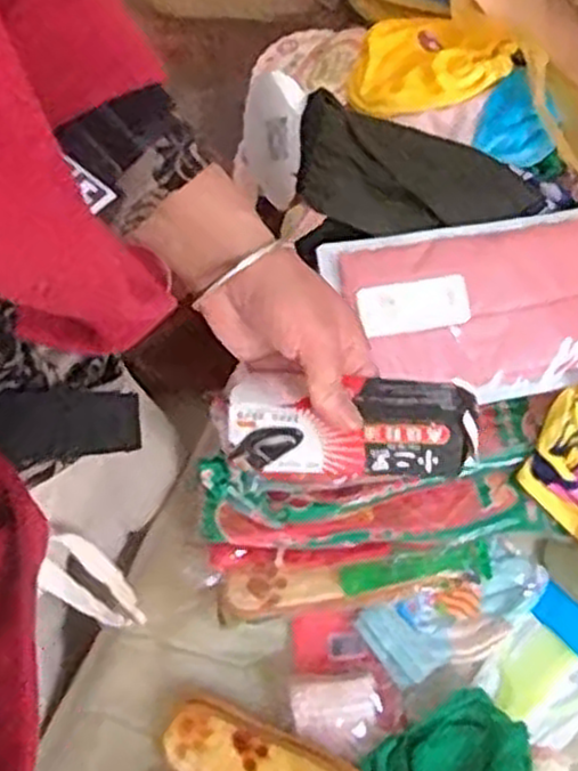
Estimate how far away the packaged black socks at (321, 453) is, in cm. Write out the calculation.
Edge pixels: (224, 421), (477, 440)
Actual span ≈ 14.0 cm
Span in the image = √((477 - 224)² + (440 - 421)²) = 254 px
Focal length ≈ 860 px
Distance = focal length × actual span / span in the image = 860 × 14.0 / 254 = 47.4 cm
